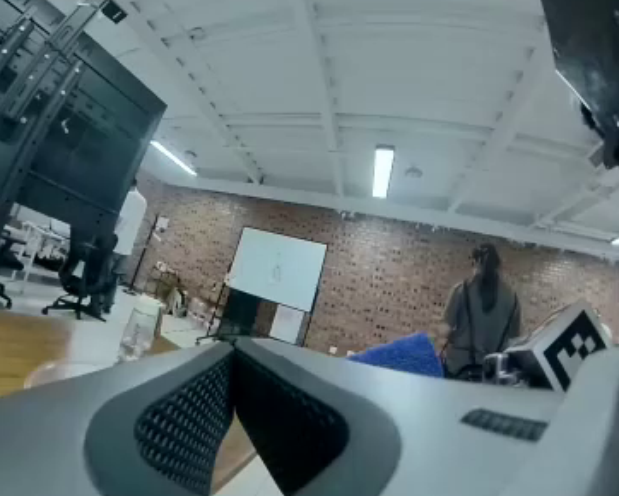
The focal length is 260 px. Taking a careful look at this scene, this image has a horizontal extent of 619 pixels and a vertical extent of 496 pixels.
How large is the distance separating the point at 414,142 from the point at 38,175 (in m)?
3.221

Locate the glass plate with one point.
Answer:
(67,372)

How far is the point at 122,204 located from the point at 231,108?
2.379m

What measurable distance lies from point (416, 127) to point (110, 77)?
8.963 feet

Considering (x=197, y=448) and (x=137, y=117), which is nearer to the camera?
(x=197, y=448)

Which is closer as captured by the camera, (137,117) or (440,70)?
(137,117)

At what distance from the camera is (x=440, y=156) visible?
293.5 cm

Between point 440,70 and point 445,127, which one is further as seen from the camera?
point 445,127

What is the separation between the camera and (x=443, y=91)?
2053 mm

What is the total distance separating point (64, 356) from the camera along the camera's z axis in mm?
352

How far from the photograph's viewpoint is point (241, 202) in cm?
422.0

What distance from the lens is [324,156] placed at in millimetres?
3370

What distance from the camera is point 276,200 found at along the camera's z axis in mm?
4213

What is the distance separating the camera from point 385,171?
2778 mm

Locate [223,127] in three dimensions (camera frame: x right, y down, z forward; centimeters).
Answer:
(-105.5, -156.4, 296.2)

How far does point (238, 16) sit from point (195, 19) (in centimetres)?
39.3

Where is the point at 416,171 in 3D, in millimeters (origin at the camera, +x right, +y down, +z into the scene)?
(1188, -794, 2792)

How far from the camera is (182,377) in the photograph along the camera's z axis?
0.073m
